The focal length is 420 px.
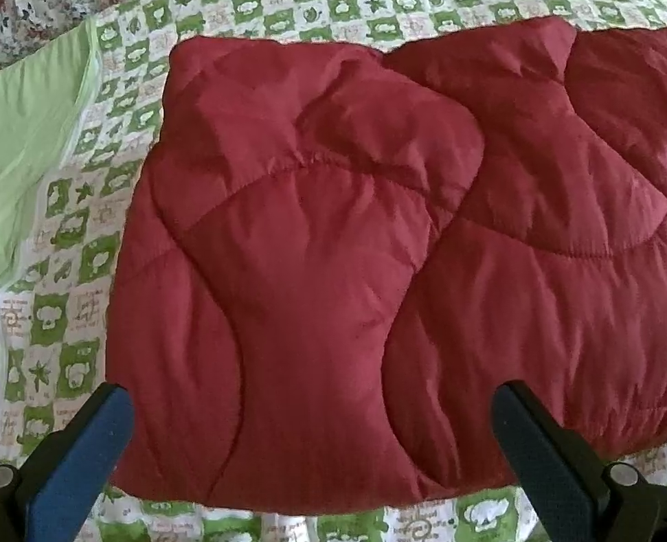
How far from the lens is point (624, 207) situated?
17.1 cm

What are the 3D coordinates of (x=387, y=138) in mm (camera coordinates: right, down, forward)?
(29, -69, 213)

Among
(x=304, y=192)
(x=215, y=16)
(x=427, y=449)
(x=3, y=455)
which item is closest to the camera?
(x=427, y=449)

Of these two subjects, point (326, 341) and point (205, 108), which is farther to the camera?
point (205, 108)

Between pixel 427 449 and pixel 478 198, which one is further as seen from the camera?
pixel 478 198

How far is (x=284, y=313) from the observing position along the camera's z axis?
0.596ft

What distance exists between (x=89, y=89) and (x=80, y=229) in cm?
26.4

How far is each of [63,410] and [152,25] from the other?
48.6 cm

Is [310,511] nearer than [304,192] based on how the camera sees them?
Yes

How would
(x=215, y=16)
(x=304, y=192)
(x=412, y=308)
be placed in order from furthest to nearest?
(x=215, y=16) → (x=304, y=192) → (x=412, y=308)

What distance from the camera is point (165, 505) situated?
0.706 feet

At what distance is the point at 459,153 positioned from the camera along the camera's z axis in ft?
0.674

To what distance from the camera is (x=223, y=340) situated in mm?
185

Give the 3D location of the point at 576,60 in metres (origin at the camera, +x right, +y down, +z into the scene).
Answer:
(0.170, -0.143, 0.231)

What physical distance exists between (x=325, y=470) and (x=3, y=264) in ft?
1.273

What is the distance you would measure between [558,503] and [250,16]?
1.842 feet

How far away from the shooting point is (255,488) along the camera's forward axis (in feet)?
0.553

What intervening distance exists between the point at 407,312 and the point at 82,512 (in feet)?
0.471

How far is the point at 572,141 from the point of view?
7.57 inches

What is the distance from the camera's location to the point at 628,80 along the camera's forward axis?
206 millimetres

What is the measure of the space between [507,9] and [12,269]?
635mm

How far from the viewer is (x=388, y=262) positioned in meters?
0.187

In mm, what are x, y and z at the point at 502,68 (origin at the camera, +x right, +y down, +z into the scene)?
(110, -129, 236)
